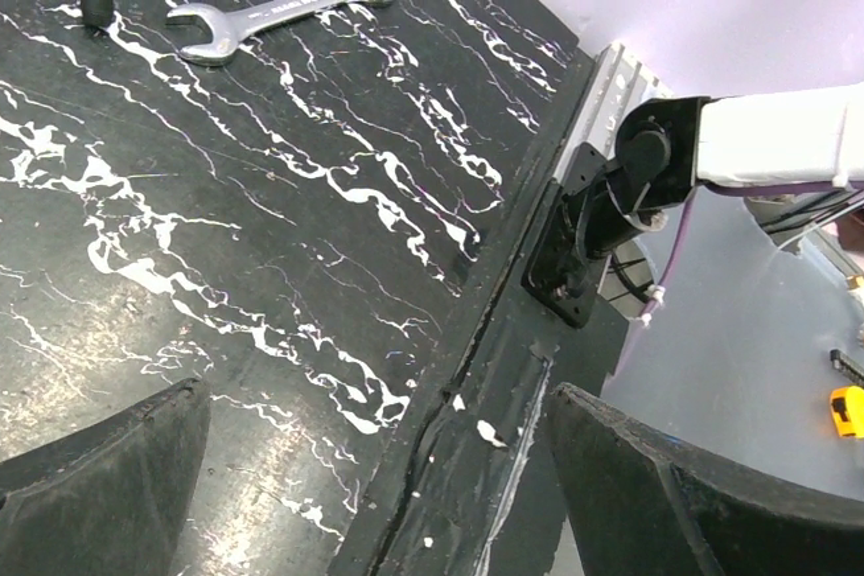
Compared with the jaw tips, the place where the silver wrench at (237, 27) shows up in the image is higher.
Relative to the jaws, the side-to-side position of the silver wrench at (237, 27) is 106 mm to the left.
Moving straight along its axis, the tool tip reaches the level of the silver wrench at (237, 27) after 348 mm.
